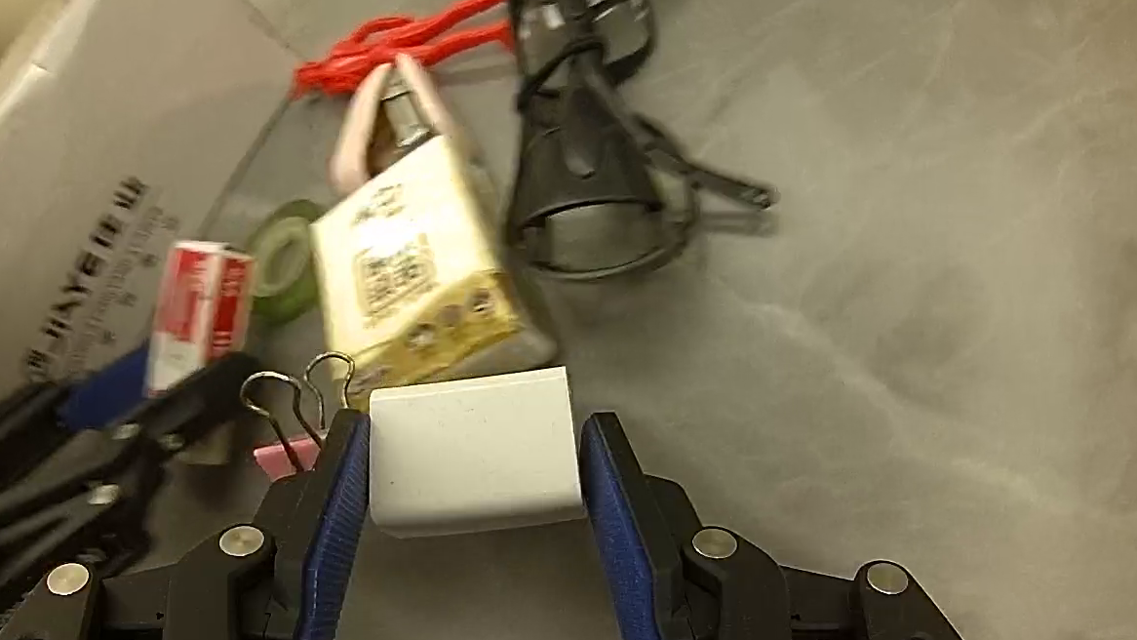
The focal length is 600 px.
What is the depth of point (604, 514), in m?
0.091
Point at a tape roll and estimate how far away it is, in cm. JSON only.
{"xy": [282, 247], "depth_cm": 22.1}
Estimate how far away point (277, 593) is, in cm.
6.7
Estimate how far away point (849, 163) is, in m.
0.130
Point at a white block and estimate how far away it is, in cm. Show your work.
Location: (477, 454)
Opposite edges: (461, 379), (479, 530)
Apparent size = √((479 - 461)² + (530 - 379)²) = 152 px
Physical size ≈ 3.0 cm
Depth = focal length × physical size / apparent size = 600 × 3.0 / 152 = 11.8 cm
